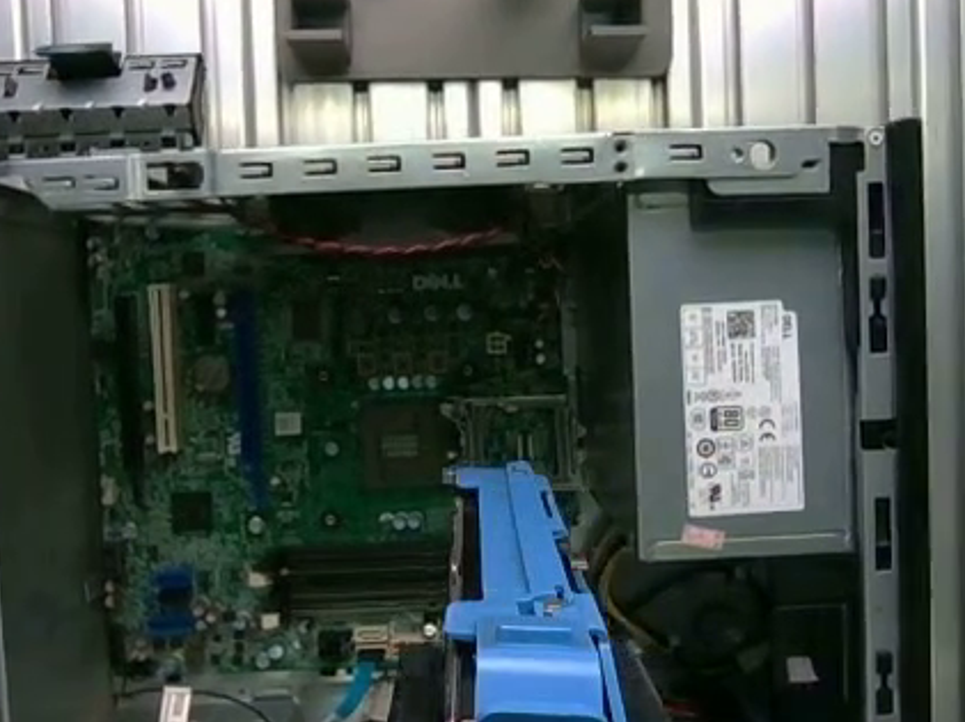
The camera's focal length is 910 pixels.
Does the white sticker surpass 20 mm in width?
yes
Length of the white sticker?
77 mm
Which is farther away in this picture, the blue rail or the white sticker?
the white sticker
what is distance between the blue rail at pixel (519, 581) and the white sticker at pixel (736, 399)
190 mm
